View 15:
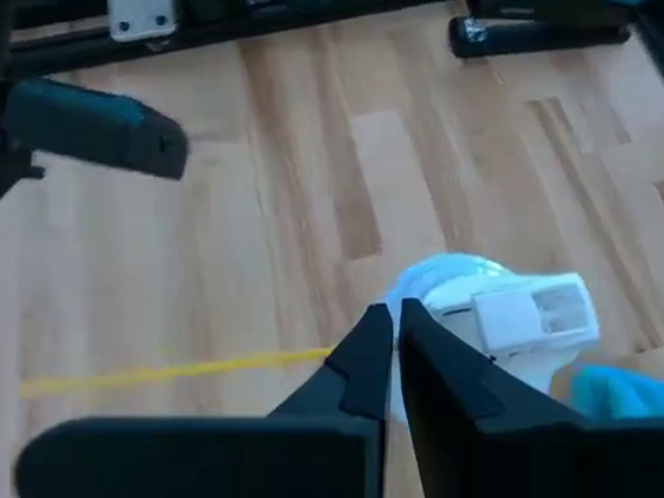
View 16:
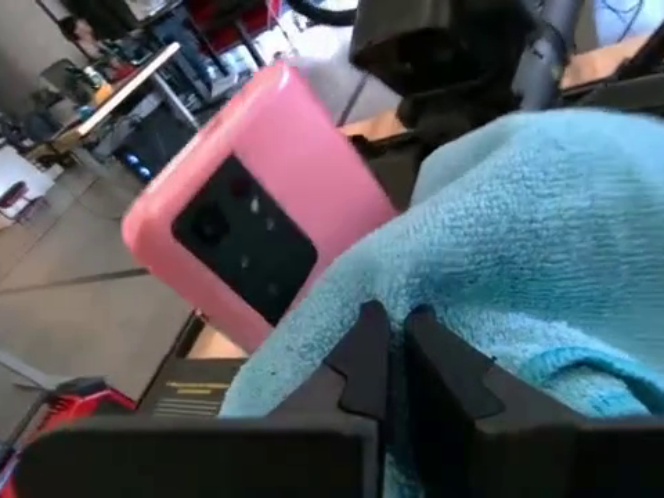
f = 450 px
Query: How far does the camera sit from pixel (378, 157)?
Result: 0.213m
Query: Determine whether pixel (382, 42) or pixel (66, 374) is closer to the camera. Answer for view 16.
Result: pixel (382, 42)
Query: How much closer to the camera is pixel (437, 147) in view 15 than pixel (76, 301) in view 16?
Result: 2.751m
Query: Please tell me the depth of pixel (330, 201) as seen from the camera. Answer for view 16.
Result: 0.143m
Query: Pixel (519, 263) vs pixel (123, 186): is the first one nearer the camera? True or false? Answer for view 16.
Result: true
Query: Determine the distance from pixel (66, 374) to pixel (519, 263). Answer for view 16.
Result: 2.880m
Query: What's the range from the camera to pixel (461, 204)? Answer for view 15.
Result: 0.338m
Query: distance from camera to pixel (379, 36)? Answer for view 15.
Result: 0.388m
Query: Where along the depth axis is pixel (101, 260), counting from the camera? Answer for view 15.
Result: 0.333m
